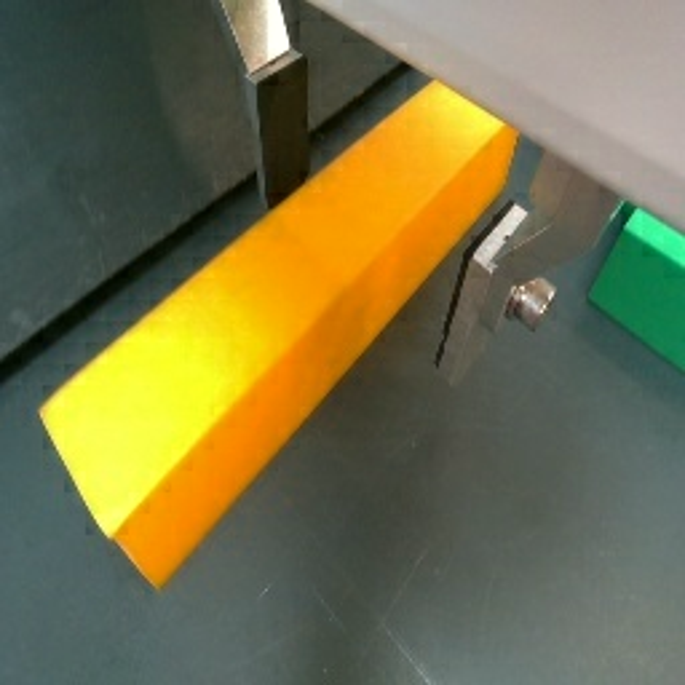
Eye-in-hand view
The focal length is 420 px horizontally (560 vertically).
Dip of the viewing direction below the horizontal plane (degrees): 52 deg
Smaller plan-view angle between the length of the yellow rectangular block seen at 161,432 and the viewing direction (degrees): 42 deg
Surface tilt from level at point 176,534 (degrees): 90 deg
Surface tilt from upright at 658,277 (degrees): 2 deg
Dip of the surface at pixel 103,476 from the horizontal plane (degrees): 1 deg
